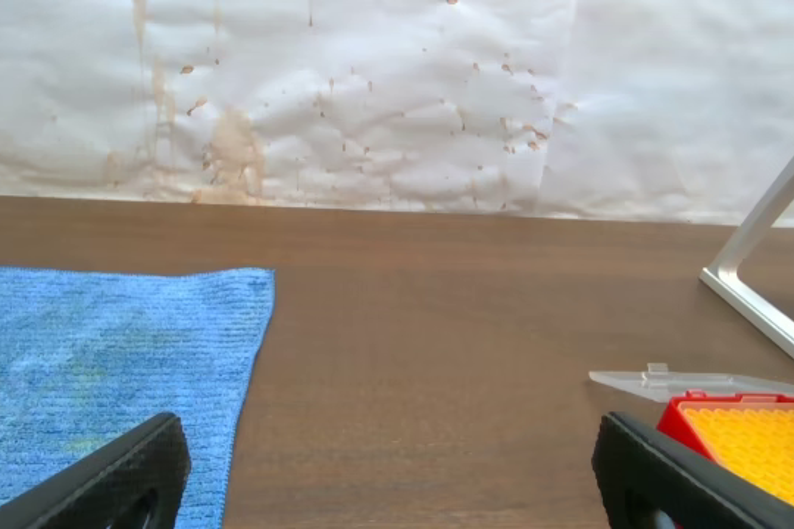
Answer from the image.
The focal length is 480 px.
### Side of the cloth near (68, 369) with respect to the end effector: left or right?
Left

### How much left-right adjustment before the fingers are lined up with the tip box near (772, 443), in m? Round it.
Right by 0.20 meters

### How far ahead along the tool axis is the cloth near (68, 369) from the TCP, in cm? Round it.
18 centimeters

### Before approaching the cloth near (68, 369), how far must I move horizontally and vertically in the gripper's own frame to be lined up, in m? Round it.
Left by 0.23 meters; down by 0.14 meters

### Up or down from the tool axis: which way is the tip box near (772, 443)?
Down

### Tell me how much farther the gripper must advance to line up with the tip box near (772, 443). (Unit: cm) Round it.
13 centimeters

